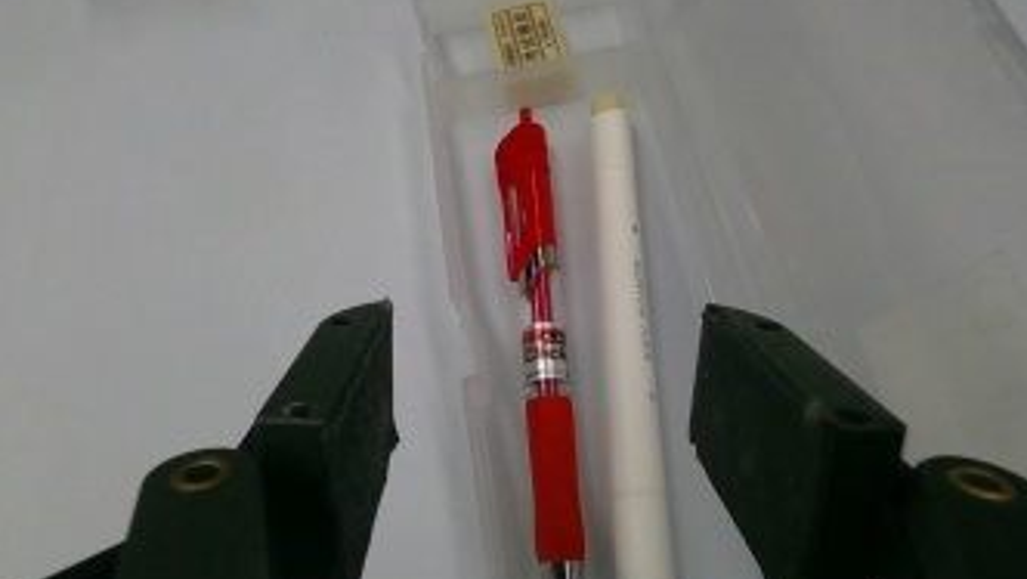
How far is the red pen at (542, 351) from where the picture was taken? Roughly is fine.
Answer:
17 cm
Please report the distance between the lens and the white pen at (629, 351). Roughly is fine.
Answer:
17 cm
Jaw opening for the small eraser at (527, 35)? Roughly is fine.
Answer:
2 cm
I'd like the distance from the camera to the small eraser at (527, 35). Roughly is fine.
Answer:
22 cm
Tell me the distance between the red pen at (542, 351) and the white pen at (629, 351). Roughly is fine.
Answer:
2 cm
